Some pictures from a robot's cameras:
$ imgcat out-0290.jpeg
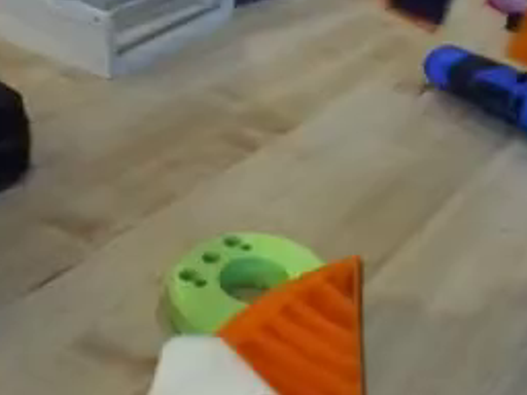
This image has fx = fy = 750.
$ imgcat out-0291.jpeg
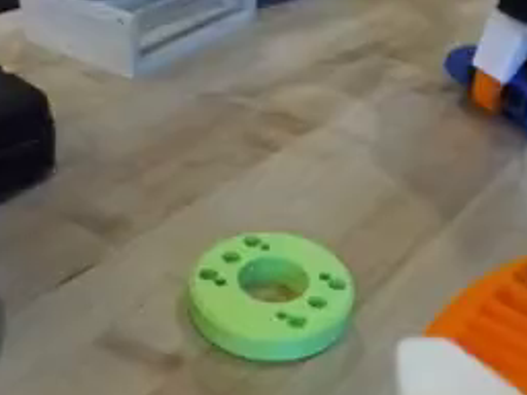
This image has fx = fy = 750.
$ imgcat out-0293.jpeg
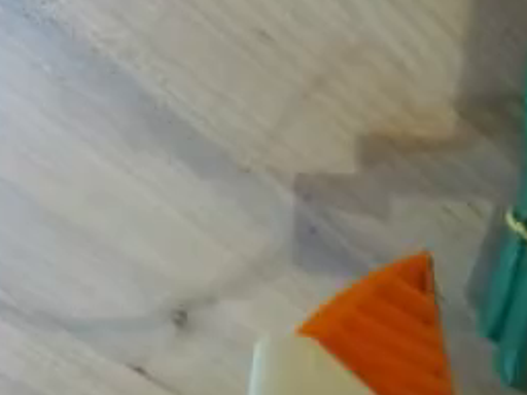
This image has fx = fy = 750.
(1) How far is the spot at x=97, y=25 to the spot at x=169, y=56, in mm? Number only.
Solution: 19
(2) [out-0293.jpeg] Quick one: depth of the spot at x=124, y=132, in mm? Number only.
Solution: 218
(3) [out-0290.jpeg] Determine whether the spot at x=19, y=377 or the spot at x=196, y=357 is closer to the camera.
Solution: spot at x=196, y=357
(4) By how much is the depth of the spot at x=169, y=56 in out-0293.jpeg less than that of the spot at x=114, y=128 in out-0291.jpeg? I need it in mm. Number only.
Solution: 358
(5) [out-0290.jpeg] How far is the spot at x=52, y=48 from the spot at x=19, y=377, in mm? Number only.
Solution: 347
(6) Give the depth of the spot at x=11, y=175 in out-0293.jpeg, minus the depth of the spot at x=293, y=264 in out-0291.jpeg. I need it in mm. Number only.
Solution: -190
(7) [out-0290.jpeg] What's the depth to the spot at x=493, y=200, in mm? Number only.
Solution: 524
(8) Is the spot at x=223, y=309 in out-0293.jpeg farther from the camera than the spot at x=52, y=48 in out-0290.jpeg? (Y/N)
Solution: N
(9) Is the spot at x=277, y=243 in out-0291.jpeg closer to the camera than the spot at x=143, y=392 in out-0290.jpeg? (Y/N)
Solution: N
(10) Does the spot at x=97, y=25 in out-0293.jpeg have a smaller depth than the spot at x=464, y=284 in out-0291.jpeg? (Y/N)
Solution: Y
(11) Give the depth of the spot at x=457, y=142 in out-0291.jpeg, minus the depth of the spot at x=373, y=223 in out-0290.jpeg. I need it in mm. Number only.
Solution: 100
